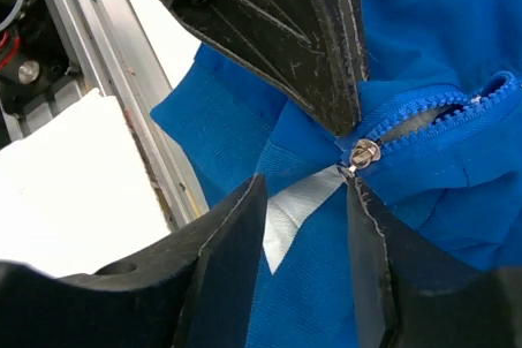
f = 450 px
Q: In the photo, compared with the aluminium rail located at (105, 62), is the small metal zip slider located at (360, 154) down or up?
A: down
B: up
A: A
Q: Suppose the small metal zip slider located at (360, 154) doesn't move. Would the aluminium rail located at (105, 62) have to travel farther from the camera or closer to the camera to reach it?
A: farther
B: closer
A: B
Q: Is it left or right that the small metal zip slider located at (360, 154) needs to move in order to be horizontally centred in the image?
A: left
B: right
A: A
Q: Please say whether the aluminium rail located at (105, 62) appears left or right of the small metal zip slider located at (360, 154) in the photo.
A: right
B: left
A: B
